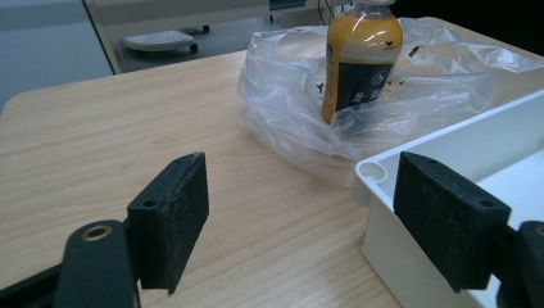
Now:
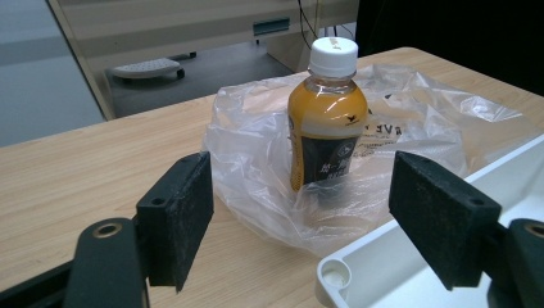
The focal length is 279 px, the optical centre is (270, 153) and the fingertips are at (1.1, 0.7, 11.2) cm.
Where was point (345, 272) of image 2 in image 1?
[381, 171]
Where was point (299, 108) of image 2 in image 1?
[340, 34]
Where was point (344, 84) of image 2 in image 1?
[384, 10]
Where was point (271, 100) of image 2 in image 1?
[299, 51]
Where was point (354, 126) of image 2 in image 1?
[391, 51]
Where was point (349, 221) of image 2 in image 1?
[383, 134]
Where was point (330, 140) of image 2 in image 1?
[367, 65]
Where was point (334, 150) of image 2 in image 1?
[368, 78]
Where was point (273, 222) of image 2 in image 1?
[312, 134]
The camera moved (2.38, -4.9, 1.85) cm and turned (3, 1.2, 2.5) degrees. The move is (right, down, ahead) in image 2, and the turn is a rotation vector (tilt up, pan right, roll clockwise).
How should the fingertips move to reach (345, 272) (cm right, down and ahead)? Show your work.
Match in image 1: (381, 171)
Lens distortion: small
Corrected for the turn = (381, 171) rotated by (-3, -1.2, -2.5) degrees = (376, 181)
Shift in y = 181 - 272 = -91 px
Pixels from centre = 181 - 153 = 28 px
Depth = (focal length * move down - pixels from centre * move ahead) / shift = (279 * (-4.9) - 28 * 1.85) / (-91) = (-1367.1 - 51.8) / (-91) = -1418.9 / (-91) = 15.6 cm
Right of the camera = (x - centre x) * depth / focal length = (345 - 270) * 15.6 / 279 = 4.2 cm
Down from the camera = (y - centre y) * depth / focal length = (272 - 153) * 15.6 / 279 = 6.7 cm
Offset = (right, down, depth) - fingertips = (4.2, 6.7, 15.6) - (1.1, 0.7, 11.2) = (3.1, 6.0, 4.4) cm
Between the fingers? no
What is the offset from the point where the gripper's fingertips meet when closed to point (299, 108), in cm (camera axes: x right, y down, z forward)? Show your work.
Match in image 1: (340, 34)
Lens distortion: small
Corrected for the turn = (340, 34) rotated by (-3, -1.2, -2.5) degrees = (328, 49)
Shift in y = 49 - 108 = -59 px
Pixels from centre = 49 - 153 = -104 px
Depth = (focal length * move down - pixels from centre * move ahead) / shift = (279 * (-4.9) - (-104) * 1.85) / (-59) = (-1367.1 - (-192.4)) / (-59) = -1174.7 / (-59) = 19.9 cm
Right of the camera = (x - centre x) * depth / focal length = (299 - 270) * 19.9 / 279 = 2.1 cm
Down from the camera = (y - centre y) * depth / focal length = (108 - 153) * 19.9 / 279 = -3.2 cm
Offset = (right, down, depth) - fingertips = (2.1, -3.2, 19.9) - (1.1, 0.7, 11.2) = (1.0, -3.9, 8.7) cm
Between the fingers? no
